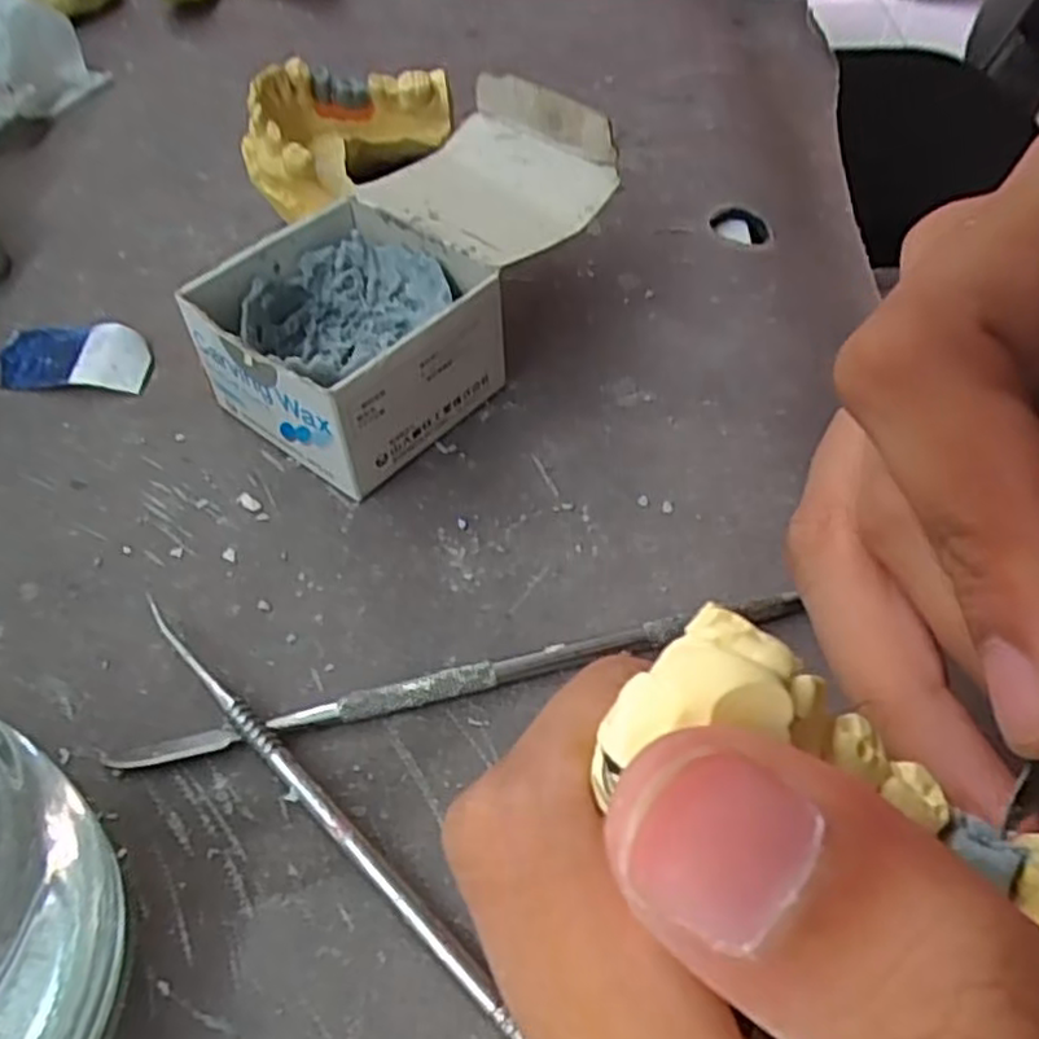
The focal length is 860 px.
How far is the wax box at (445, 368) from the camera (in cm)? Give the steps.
Endpoints: (217, 404), (610, 125)
Physical size ≈ 12.1 cm
Apparent size = √((610 − 217)² + (404 − 125)²) = 482 px
Depth = focal length × physical size / apparent size = 860 × 12.1 / 482 = 21.6 cm
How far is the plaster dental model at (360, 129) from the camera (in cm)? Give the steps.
Endpoints: (242, 136), (450, 136)
Physical size ≈ 6.5 cm
Apparent size = 450 − 242 = 208 px
Depth = focal length × physical size / apparent size = 860 × 6.5 / 208 = 26.9 cm
